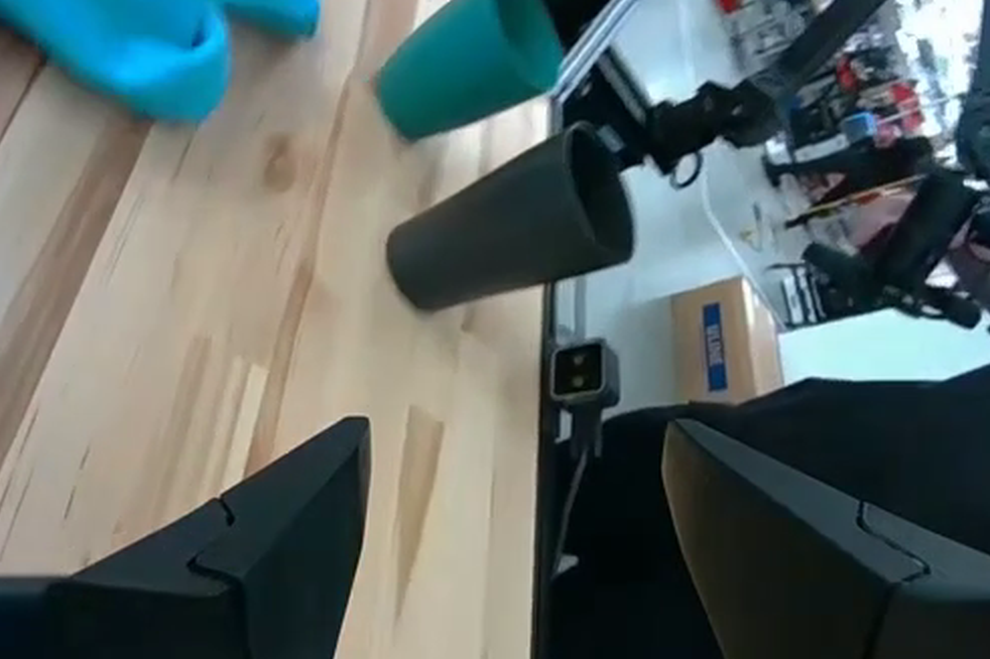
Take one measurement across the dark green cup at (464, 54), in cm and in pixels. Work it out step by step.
Real size ~ 11.9 cm
Edges: (378, 95), (548, 16)
Size in pixels = sqrt((548 - 378)**2 + (95 - 16)**2) = 187 px
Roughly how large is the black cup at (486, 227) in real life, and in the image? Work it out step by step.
Real size ~ 14.1 cm
Edges: (388, 257), (622, 187)
Size in pixels = sqrt((622 - 388)**2 + (257 - 187)**2) = 244 px
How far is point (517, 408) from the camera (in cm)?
46.5
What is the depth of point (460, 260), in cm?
36.7
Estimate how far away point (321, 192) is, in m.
0.365
